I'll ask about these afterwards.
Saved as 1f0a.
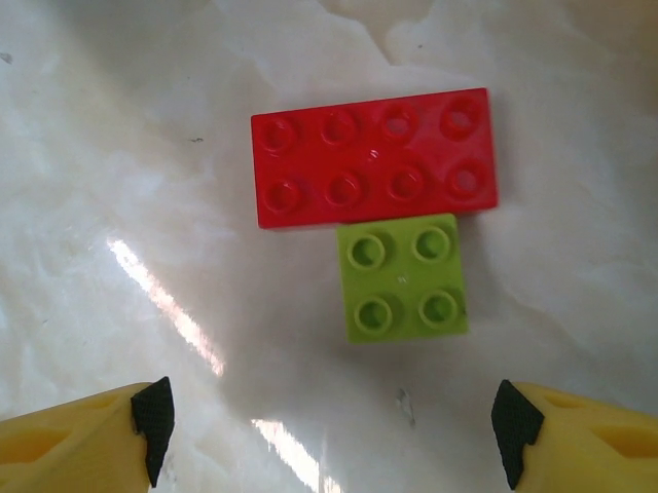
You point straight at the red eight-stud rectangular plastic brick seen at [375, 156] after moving 12mm right and 49mm up.
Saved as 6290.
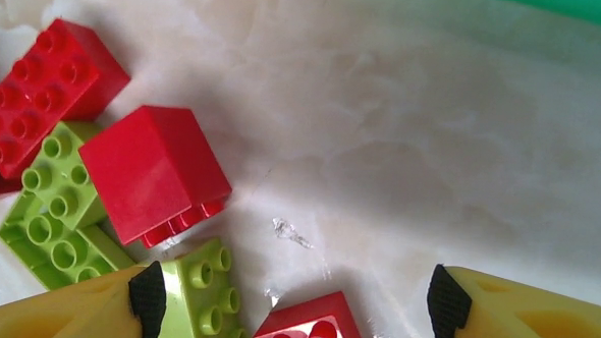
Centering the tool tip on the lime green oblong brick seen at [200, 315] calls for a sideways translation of 32mm left.
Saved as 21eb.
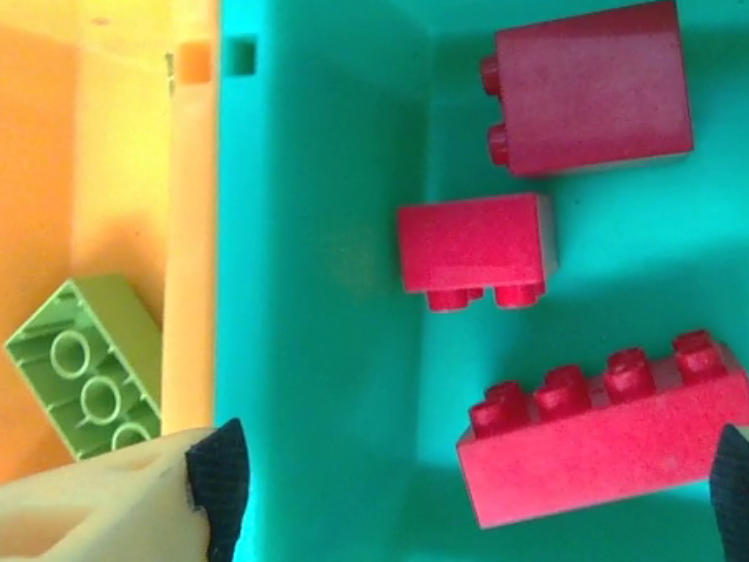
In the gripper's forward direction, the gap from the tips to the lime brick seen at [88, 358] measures 77mm.
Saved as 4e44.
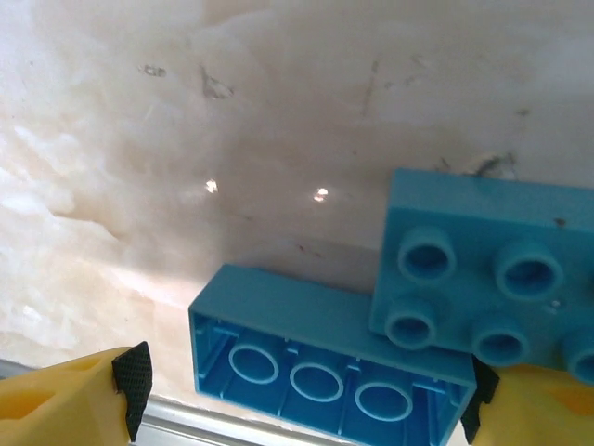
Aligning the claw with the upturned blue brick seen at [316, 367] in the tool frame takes 4mm right and 2mm down.
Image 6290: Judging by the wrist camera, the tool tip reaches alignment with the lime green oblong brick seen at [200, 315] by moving down.
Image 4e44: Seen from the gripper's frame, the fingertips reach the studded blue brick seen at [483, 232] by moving 33mm right, 43mm up and 10mm back.
